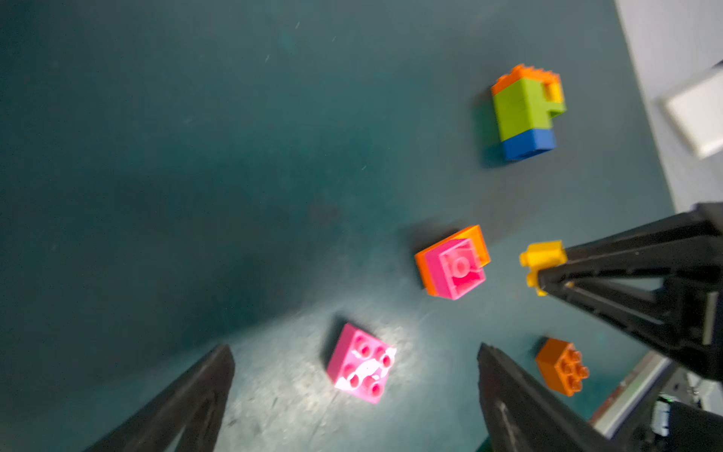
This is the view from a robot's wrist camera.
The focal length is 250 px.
To grasp the orange oblong brick near (558, 360), the jaws have to slide right.
Seen from the camera, the orange oblong brick near (558, 360) lies at a depth of 23 centimetres.
